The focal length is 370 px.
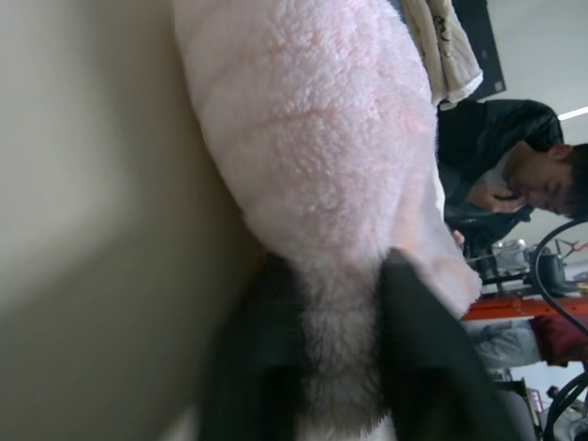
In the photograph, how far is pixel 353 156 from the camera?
0.07 m

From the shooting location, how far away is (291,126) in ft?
0.20

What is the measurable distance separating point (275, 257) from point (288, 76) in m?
0.03

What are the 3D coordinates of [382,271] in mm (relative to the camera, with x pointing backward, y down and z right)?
(-72, 10, 17)

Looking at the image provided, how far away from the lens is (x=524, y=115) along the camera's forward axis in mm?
950

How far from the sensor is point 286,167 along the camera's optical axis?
64 millimetres

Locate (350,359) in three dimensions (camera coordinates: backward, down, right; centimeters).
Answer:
(-7.0, 2.7, 1.1)

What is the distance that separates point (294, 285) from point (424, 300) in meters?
0.02

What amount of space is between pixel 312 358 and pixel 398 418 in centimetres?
1.8

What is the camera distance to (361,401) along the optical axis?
7.1cm

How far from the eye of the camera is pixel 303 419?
71 mm

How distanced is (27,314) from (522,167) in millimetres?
1080

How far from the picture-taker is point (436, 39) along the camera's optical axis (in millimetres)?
368

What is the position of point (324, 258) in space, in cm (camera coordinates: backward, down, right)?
(-7.0, 0.7, 0.6)

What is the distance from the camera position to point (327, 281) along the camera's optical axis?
71 millimetres

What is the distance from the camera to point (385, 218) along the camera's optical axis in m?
0.07

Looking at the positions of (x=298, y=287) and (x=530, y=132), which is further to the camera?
(x=530, y=132)

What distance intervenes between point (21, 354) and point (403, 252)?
7.0cm

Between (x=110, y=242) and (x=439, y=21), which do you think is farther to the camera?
(x=439, y=21)

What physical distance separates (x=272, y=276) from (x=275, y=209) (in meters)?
0.01

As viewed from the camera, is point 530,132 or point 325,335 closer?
point 325,335

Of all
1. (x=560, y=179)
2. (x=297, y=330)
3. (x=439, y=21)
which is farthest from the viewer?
(x=560, y=179)

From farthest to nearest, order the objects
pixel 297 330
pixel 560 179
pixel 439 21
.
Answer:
1. pixel 560 179
2. pixel 439 21
3. pixel 297 330
